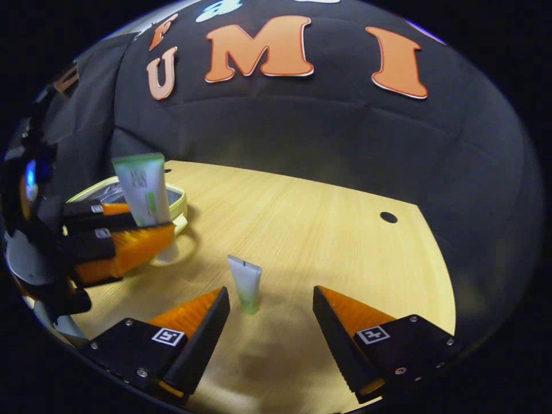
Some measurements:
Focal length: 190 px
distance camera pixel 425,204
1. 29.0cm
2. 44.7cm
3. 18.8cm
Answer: 2.
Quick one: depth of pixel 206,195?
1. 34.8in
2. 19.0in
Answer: 2.
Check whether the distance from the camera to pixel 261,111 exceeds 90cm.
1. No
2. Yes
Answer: 1.
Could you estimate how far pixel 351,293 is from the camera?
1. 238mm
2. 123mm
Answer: 1.
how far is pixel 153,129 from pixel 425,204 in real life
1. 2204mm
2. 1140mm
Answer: 2.
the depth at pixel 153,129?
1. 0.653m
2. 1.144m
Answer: 1.
